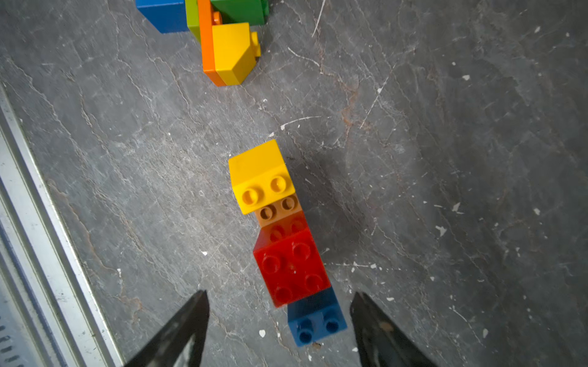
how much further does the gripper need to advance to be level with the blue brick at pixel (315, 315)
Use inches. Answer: 0.3in.
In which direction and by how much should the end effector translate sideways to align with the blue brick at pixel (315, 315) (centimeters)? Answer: 1.7cm to the right.
